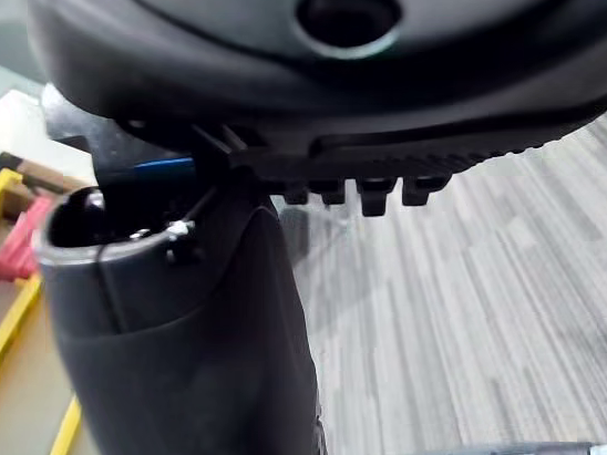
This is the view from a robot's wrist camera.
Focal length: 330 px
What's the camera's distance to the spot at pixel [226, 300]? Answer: 5.8 centimetres
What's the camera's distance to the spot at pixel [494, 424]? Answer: 69.7 centimetres
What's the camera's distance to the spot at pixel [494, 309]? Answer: 79.0 centimetres
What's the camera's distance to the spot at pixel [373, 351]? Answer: 102.8 centimetres
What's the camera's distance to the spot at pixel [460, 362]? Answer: 80.8 centimetres
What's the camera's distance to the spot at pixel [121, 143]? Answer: 6.1 centimetres
